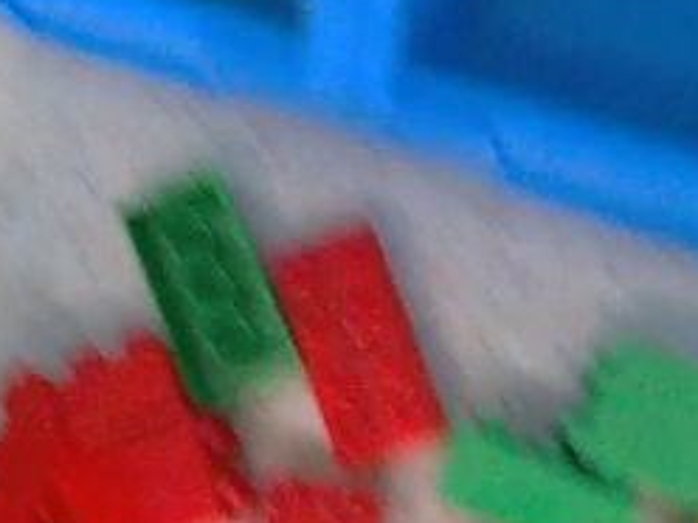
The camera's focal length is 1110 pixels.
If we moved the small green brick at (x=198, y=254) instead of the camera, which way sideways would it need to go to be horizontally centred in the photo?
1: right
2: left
1
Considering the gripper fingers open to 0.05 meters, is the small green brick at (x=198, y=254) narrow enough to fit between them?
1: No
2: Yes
2
